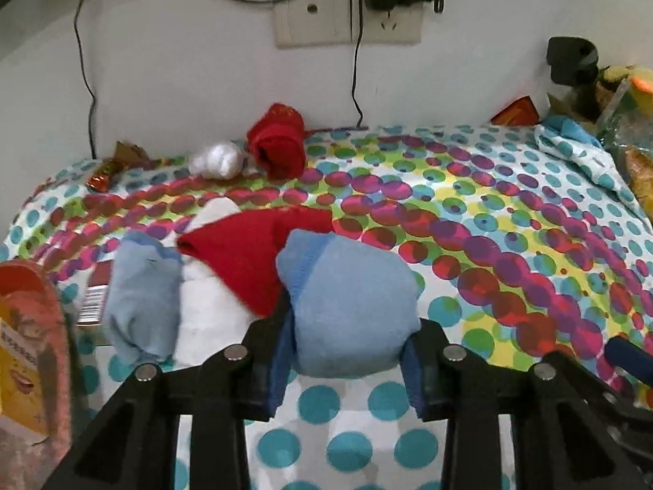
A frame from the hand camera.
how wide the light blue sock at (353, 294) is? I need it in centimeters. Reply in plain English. Measured across, the light blue sock at (353, 294) comes to 4.3 centimeters.
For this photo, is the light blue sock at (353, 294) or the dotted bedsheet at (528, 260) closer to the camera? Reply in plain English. Of the two, the light blue sock at (353, 294) and the dotted bedsheet at (528, 260), the one nearest the camera is the light blue sock.
